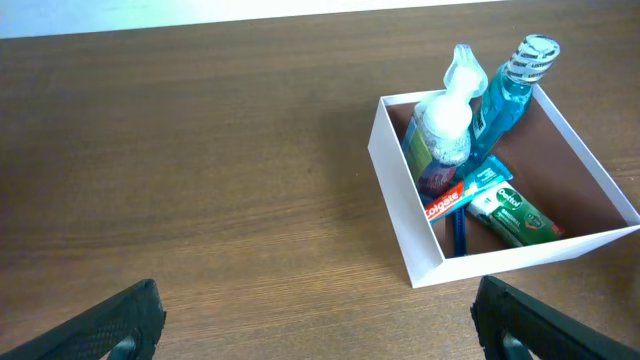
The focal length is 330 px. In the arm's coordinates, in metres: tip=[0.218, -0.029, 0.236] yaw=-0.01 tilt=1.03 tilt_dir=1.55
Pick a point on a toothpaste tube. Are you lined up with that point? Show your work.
Toothpaste tube: pixel (501, 208)
Where the gripper would land if it went straight down: (313, 359)
Error right in the picture ≈ 0.207 m
Error up in the picture ≈ 0.148 m
Picture right, in the arm's axes = (cos(yaw), sin(yaw)) = (cos(-0.01), sin(-0.01)) = (1.000, -0.010)
Picture up, in the arm's axes = (-sin(yaw), cos(yaw)) = (0.010, 1.000)
Move = error right × picture right + error up × picture up = 0.207 × (1.000, -0.010) + 0.148 × (0.010, 1.000) = (0.208, 0.146) m
New position = tip + move = (0.218, -0.029) + (0.208, 0.146) = (0.426, 0.117) m
Distance to move = √(0.208² + 0.146²) = 0.254 m
Lined up (within 0.02 m)? 0.254 ≥ 0.02, so no
